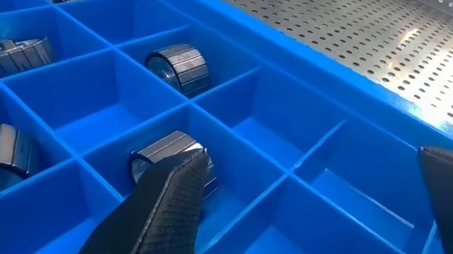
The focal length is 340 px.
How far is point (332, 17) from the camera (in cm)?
37.5
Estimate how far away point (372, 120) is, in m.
0.164
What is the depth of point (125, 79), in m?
0.178
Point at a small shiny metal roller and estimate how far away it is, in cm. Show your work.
Pixel: (178, 64)
Endpoints: (159, 50), (208, 85)
Apparent span = sqrt((208 - 159)^2 + (85 - 50)^2) = 60 px
Real span ≈ 3.2 cm
Depth = focal length * real span / apparent span = 340 * 3.2 / 60 = 18.1 cm
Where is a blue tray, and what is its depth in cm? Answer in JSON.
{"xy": [319, 238], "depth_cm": 14.0}
